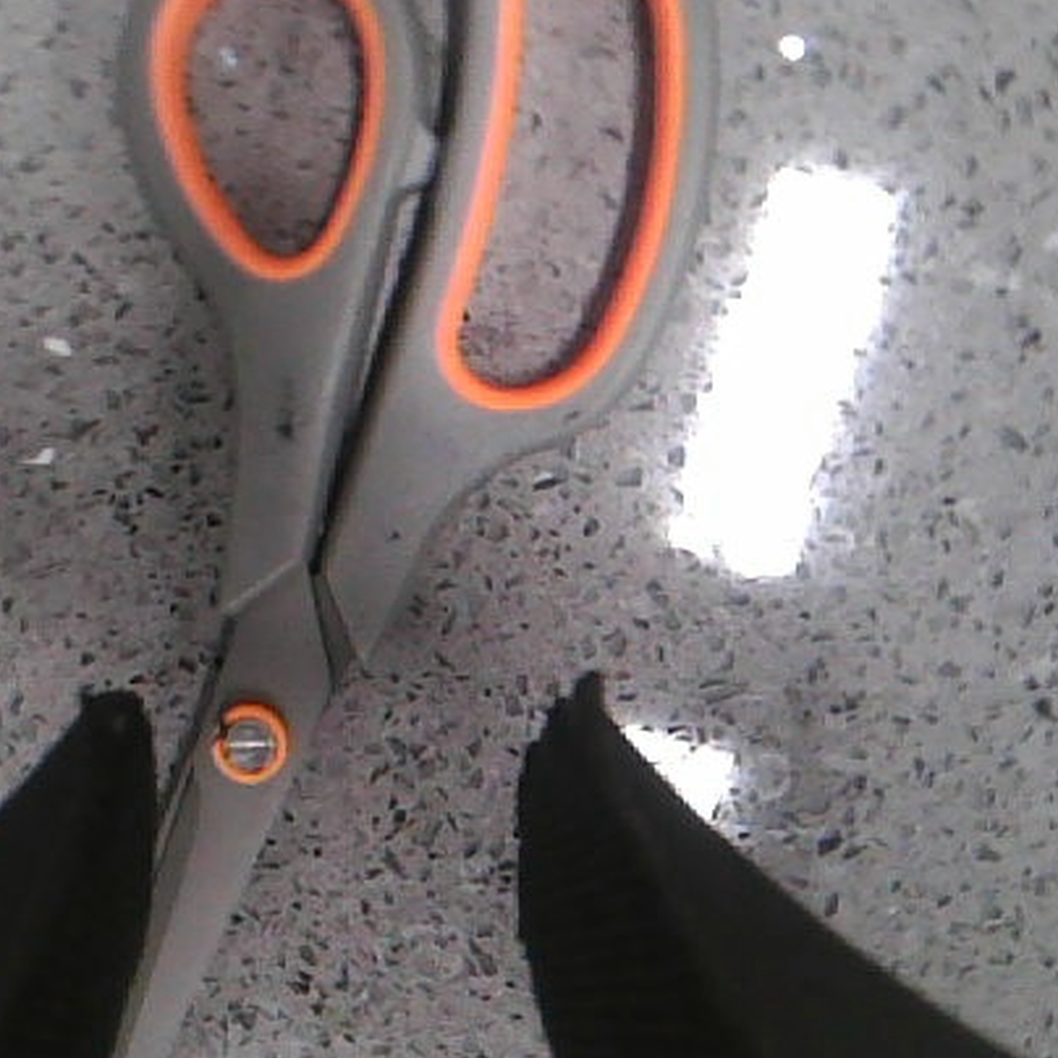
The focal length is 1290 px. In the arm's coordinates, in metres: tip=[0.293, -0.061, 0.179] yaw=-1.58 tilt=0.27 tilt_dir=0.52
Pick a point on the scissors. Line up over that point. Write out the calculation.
Scissors: pixel (370, 422)
Where the gripper would land: (391, 618)
Gap right in the picture ~ -0.003 m
Gap up in the picture ~ 0.026 m
Picture right, in the arm's axes = (cos(yaw), sin(yaw)) = (cos(-1.58), sin(-1.58)) = (-0.009, -1.000)
Picture up, in the arm's axes = (-sin(yaw), cos(yaw)) = (1.000, -0.009)
Move = gap right * picture right + gap up * picture up = -0.003 * (-0.009, -1.000) + 0.026 * (1.000, -0.009) = (0.026, 0.003) m
Goal = tip + move = (0.293, -0.061) + (0.026, 0.003) = (0.319, -0.058) m
Distance to move = sqrt(0.026**2 + 0.003**2) = 0.026 m
Already lined up (within 0.02 m)? 0.026 >= 0.02, so no
